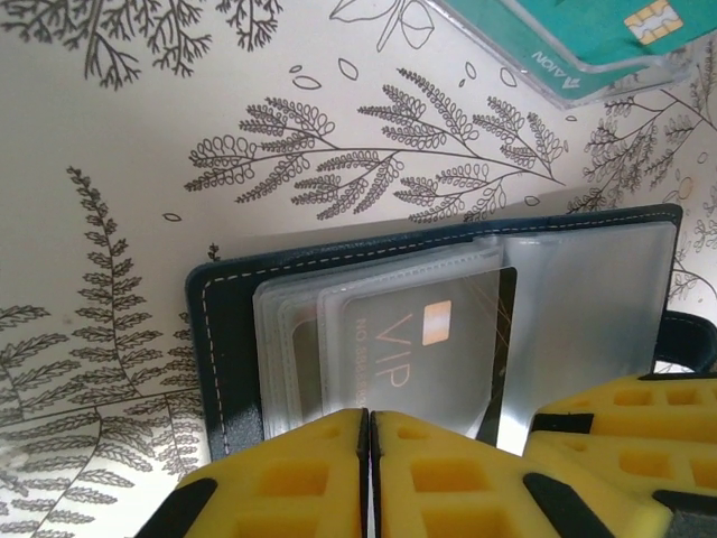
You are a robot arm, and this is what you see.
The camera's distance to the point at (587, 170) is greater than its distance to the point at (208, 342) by 5cm.
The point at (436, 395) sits 12cm from the camera.
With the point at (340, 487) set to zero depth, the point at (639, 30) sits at 4cm.
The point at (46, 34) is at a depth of 7cm.
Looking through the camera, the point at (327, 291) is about 9cm away.
